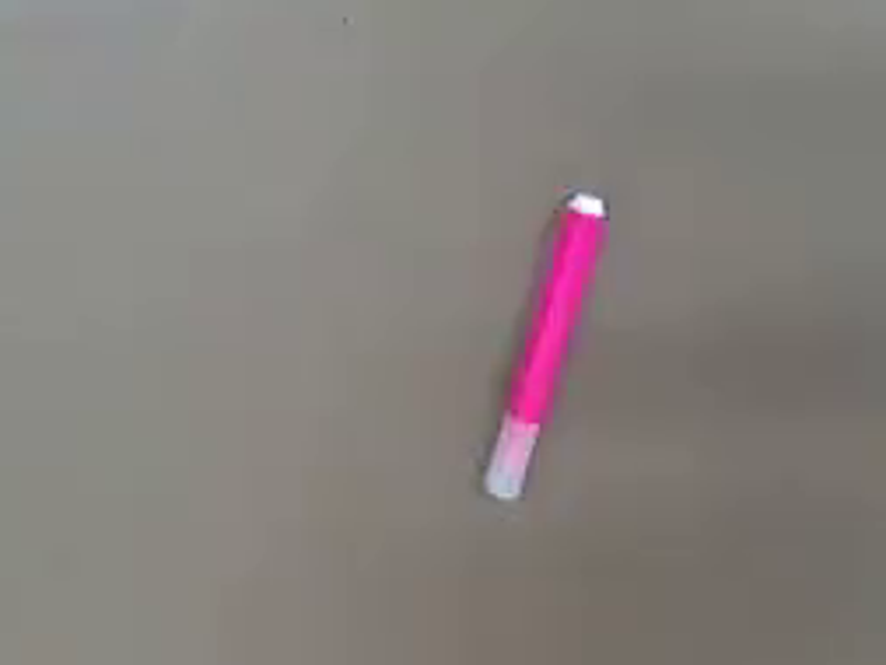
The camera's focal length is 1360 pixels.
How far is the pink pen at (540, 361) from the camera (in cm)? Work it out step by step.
Physical span ≈ 13.3 cm
Edges: (503, 497), (588, 194)
Span in pixels = sqrt((588 - 503)^2 + (497 - 194)^2) = 315 px
Distance from the camera = focal length * physical span / span in pixels = 1360 * 13.3 / 315 = 57.4 cm
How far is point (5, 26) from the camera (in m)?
0.525
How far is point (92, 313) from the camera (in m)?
0.560
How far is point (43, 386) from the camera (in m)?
0.569
